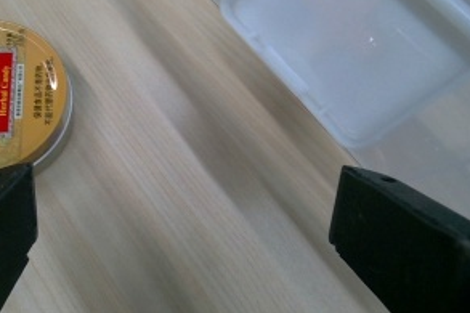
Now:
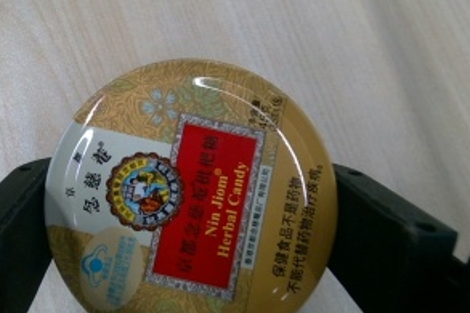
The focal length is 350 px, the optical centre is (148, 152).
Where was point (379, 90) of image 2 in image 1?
[121, 31]
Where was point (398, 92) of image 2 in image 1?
[133, 29]
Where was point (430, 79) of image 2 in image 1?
[151, 18]
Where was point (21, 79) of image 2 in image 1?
out of view
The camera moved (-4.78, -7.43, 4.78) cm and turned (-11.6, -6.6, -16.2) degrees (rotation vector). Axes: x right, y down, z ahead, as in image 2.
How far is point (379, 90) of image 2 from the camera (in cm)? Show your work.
Same point in image 1: (121, 31)
Lens distortion: small
With the camera's turn undone = (121, 31) rotated by (11.6, 6.6, 16.2) degrees = (209, -52)
Shift in x = 209 - 379 = -170 px
Pixels from centre = 209 - 148 = 61 px
Depth = (focal length * move right - pixels from centre * move ahead) / shift = (350 * (-4.78) - 61 * 4.78) / (-170) = (-1673 - 291.58) / (-170) = -1964.58 / (-170) = 11.6 cm
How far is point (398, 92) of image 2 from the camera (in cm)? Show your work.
Same point in image 1: (133, 29)
Lens distortion: small
With the camera's turn undone = (133, 29) rotated by (11.6, 6.6, 16.2) degrees = (223, -52)
Shift in x = 223 - 398 = -175 px
Pixels from centre = 223 - 148 = 75 px
Depth = (focal length * move right - pixels from centre * move ahead) / shift = (350 * (-4.78) - 75 * 4.78) / (-175) = (-1673 - 358.5) / (-175) = -2031.5 / (-175) = 11.6 cm
